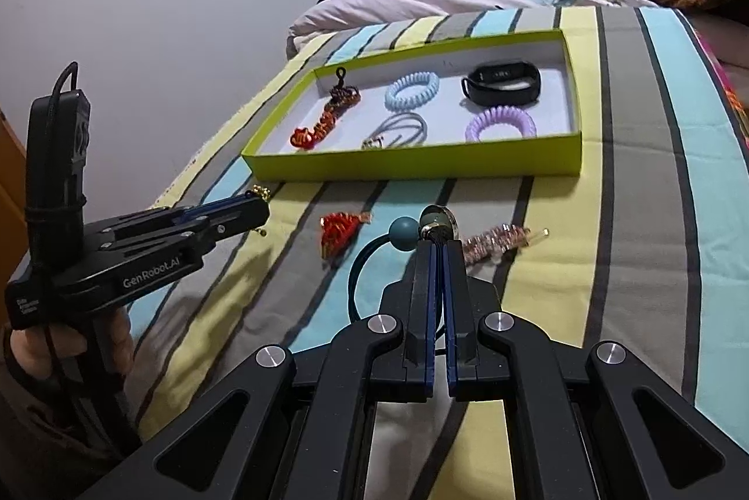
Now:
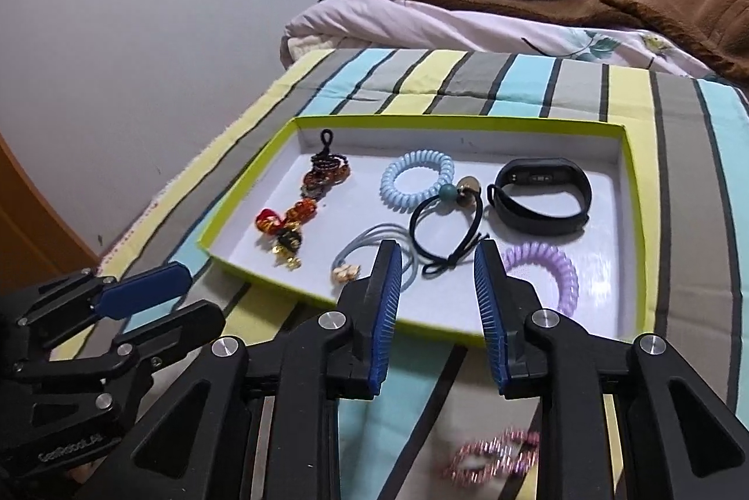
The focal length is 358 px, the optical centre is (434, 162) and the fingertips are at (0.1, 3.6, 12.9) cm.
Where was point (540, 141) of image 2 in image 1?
[502, 53]
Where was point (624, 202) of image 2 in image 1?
[569, 83]
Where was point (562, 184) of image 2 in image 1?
[519, 78]
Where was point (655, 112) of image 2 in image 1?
[598, 29]
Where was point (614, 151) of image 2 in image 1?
[560, 53]
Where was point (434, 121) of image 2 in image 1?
[423, 50]
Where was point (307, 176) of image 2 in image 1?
[327, 104]
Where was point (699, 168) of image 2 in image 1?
[635, 56]
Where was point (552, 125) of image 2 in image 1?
[509, 38]
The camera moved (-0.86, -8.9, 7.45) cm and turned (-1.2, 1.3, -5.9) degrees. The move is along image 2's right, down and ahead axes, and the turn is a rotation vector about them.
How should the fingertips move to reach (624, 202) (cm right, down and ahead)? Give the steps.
Match in image 1: (569, 83)
Lens distortion: too large to triangulate
Depth by eye ~ 20.4 cm
Right of the camera ~ 12.1 cm
Down from the camera ~ 2.5 cm
From the fingertips = (right, down, depth) - fingertips = (12.1, 2.5, 20.4) - (0.1, 3.6, 12.9) = (12.0, -1.1, 7.5) cm
Between the fingers? no
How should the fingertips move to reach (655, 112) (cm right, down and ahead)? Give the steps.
Match in image 1: (598, 29)
Lens distortion: too large to triangulate
Depth by eye ~ 27.1 cm
Right of the camera ~ 19.5 cm
Down from the camera ~ -4.4 cm
From the fingertips = (right, down, depth) - fingertips = (19.5, -4.4, 27.1) - (0.1, 3.6, 12.9) = (19.4, -8.0, 14.2) cm
Between the fingers? no
